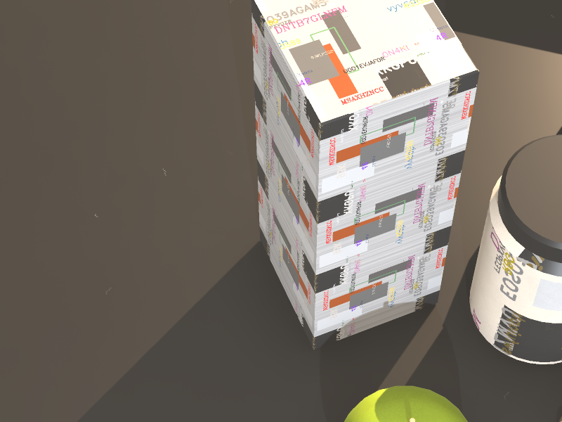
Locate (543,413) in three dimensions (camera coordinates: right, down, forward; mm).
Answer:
(132, 102, 678)

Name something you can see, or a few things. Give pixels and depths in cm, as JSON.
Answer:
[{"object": "box", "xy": [358, 155], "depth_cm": 56.6}]

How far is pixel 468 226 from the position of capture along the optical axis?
740 mm

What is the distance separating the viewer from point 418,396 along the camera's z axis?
24.46 inches

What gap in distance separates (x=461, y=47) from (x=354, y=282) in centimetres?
14.7

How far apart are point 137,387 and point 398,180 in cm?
18.7

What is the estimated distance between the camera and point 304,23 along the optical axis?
0.567 metres

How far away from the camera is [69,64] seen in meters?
0.806

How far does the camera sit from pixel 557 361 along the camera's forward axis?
26.96 inches

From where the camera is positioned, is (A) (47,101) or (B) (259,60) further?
(A) (47,101)

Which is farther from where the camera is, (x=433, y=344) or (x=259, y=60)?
(x=433, y=344)

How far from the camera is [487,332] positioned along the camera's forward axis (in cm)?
68.8

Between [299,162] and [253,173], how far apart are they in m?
0.171

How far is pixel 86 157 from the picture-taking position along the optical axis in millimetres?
768

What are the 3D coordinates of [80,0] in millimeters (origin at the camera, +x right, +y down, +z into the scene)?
(-124, -131, 834)

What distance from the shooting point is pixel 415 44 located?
0.560 m

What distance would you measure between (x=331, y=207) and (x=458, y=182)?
0.217 ft

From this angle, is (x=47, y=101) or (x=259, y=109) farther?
(x=47, y=101)
